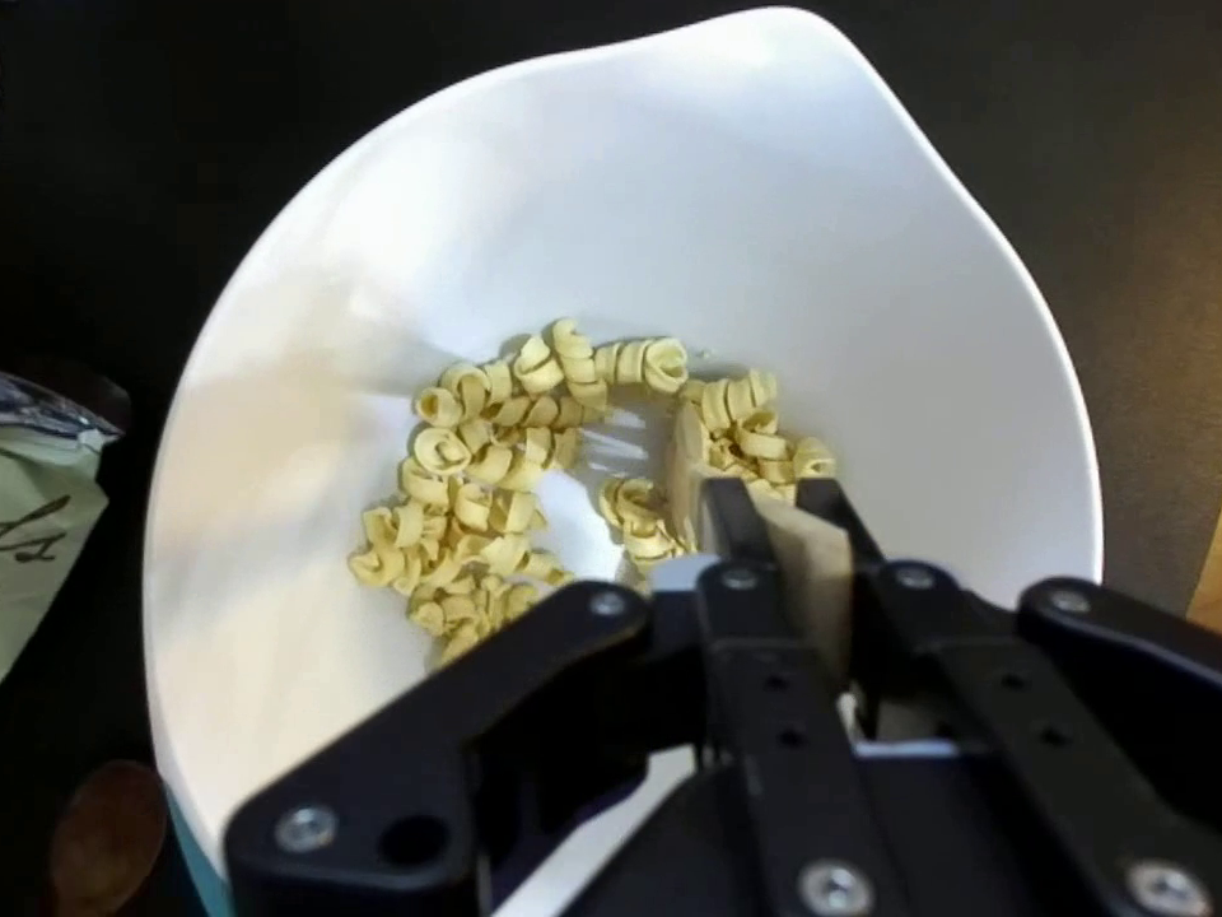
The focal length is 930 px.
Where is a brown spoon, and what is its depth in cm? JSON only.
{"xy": [115, 819], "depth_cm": 38.5}
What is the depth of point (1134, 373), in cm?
49.1
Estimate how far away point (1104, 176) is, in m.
0.491
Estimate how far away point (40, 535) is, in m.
0.357
